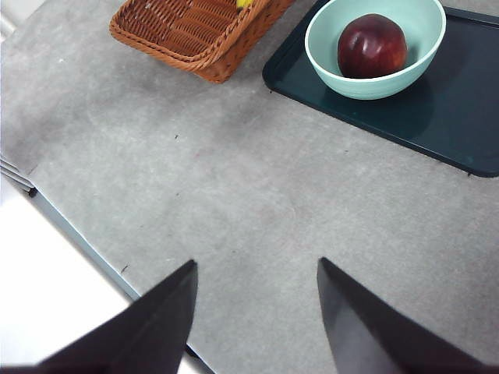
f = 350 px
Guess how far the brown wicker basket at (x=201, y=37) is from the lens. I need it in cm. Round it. 47 cm
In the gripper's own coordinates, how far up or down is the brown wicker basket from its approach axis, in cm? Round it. 9 cm up
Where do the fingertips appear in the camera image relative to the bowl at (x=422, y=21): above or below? below
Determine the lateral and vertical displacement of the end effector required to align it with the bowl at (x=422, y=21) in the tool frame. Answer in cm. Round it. 15 cm to the right; 10 cm up
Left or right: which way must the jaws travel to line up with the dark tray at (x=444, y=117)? right
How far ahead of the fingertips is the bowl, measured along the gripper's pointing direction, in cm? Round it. 25 cm
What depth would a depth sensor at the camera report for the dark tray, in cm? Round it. 32 cm
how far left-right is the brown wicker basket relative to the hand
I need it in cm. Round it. 7 cm to the left
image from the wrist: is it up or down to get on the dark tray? up
